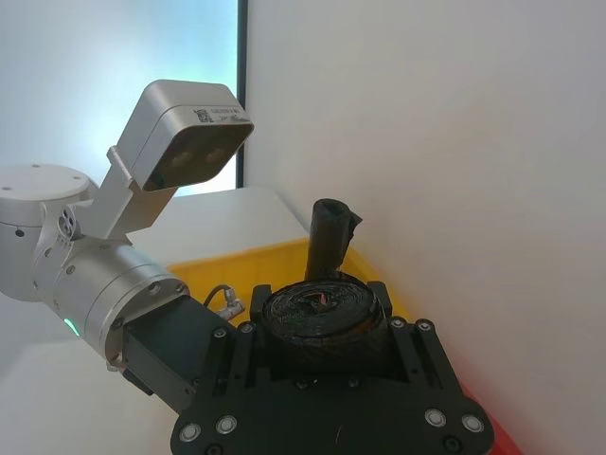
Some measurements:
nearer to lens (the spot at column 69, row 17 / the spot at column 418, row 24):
the spot at column 418, row 24
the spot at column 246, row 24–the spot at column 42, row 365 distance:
71 cm
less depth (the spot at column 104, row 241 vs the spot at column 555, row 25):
the spot at column 104, row 241
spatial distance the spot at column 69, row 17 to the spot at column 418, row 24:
68 cm
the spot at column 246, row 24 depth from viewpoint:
78 cm
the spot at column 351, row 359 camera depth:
13 cm
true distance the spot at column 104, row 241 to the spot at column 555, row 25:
33 cm
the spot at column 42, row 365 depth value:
39 cm
